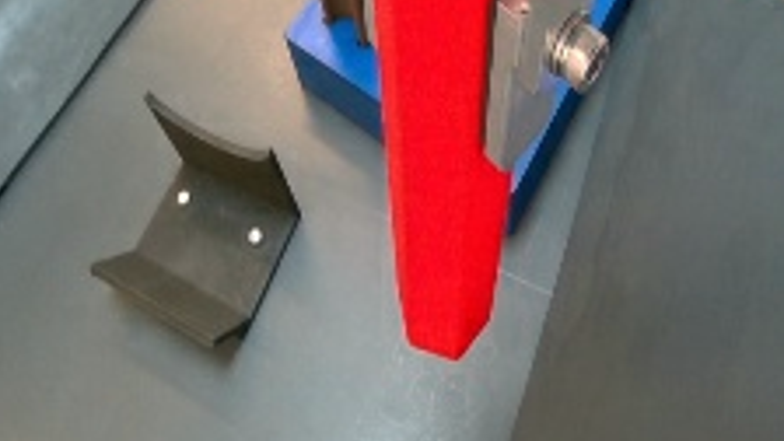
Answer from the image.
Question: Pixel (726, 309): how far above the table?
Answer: approx. 11.0 cm

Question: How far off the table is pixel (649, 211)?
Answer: approx. 6.3 cm

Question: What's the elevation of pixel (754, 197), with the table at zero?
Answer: approx. 11.6 cm

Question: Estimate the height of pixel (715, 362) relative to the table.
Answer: approx. 11.0 cm

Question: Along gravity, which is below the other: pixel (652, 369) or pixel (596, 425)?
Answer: pixel (596, 425)

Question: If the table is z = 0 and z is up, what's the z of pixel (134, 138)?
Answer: approx. 0.0 cm

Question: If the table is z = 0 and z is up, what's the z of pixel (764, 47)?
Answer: approx. 11.0 cm

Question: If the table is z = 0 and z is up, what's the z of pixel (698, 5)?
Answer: approx. 6.5 cm

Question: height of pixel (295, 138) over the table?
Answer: approx. 0.0 cm

